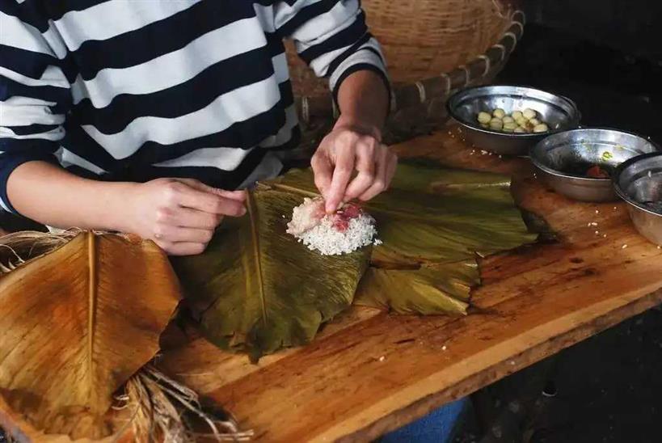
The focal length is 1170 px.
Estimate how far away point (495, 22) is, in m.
1.96
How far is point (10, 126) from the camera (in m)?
1.22
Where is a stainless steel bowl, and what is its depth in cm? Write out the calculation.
Position in the image: (511, 103)
Opposite edges: (449, 114), (579, 117)
Size in pixels = sqrt((579 - 449)^2 + (117 - 114)^2) = 130 px
Real size ≈ 16.7 cm
Depth = focal length * real size / size in pixels = 1170 * 16.7 / 130 = 150.3 cm
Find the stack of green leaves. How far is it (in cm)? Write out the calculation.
Position in the image: (385, 276)
Opposite edges: (188, 300), (520, 215)
Size in pixels = sqrt((520 - 188)^2 + (300 - 215)^2) = 343 px
Real size ≈ 35.3 cm
Depth = focal length * real size / size in pixels = 1170 * 35.3 / 343 = 120.4 cm
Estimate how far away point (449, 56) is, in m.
2.02
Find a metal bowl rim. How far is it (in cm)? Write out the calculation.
Position in the image: (511, 134)
Opposite edges: (446, 108), (579, 118)
Size in pixels = sqrt((579 - 446)^2 + (118 - 108)^2) = 133 px
Real size ≈ 16.8 cm
Depth = focal length * real size / size in pixels = 1170 * 16.8 / 133 = 147.8 cm
